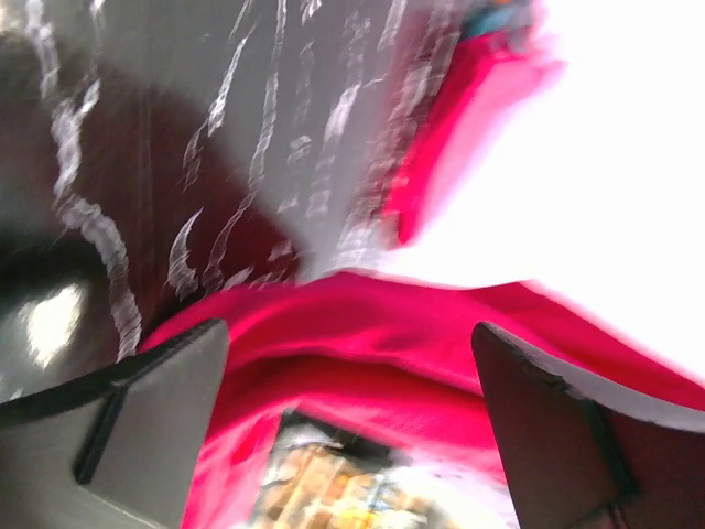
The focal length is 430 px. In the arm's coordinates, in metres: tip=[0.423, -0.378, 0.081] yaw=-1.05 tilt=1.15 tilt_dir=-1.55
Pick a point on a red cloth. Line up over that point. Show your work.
Red cloth: pixel (370, 353)
Going straight down, the gripper lands at: (193, 241)
Gap right in the picture ≈ -0.001 m
Gap up in the picture ≈ -0.063 m
Picture right, in the arm's axes = (cos(yaw), sin(yaw)) = (cos(-1.05), sin(-1.05)) = (0.498, -0.867)
Picture up, in the arm's axes = (-sin(yaw), cos(yaw)) = (0.867, 0.498)
Move = gap right × picture right + gap up × picture up = -0.001 × (0.498, -0.867) + (-0.063) × (0.867, 0.498) = (-0.055, -0.031) m
Target = tip + move = (0.423, -0.378) + (-0.055, -0.031) = (0.368, -0.409) m
Distance to move = √((-0.055)² + (-0.031)²) = 0.063 m
Lined up already (within 0.02 m)? 0.063 ≥ 0.02, so no
